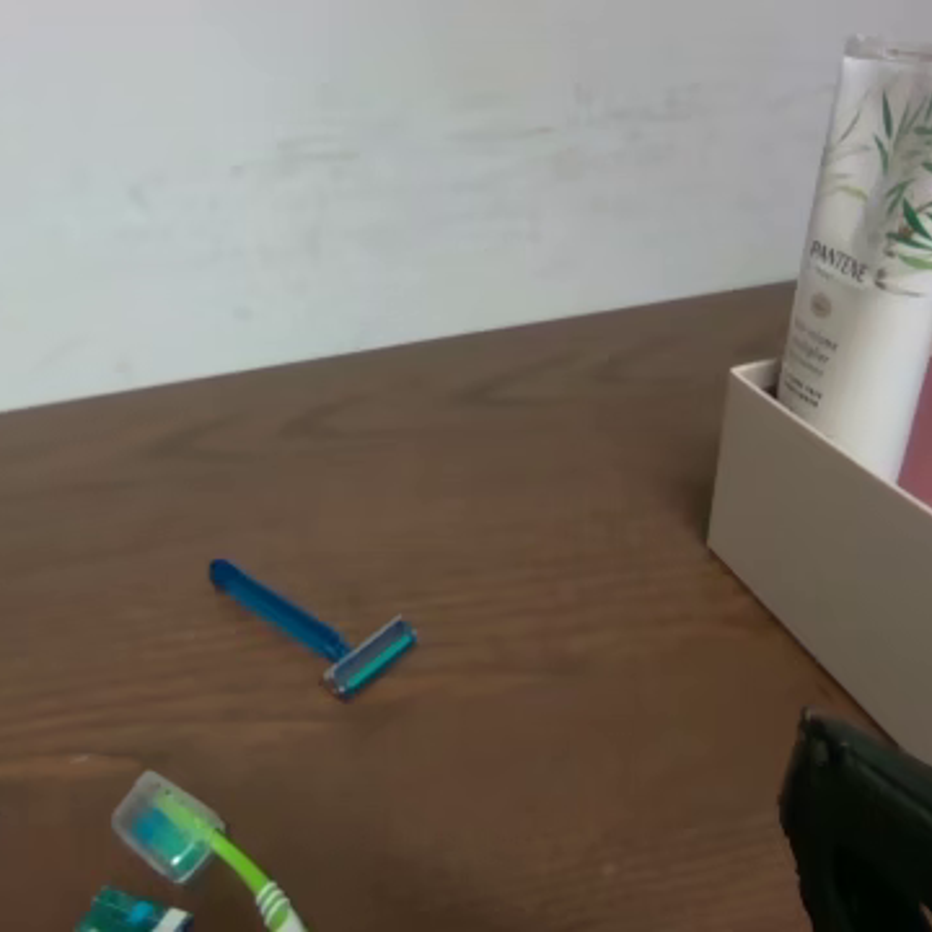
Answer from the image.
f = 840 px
Input: How far apart are the jaw tips and the blue razor? Round it.
Output: 24 centimeters
Input: How far must the jaws travel forward to reach the level of the white shampoo tube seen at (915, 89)? Round it.
Output: 21 centimeters
Input: The white shampoo tube sits on which side of the fingers, left or right?
Output: right
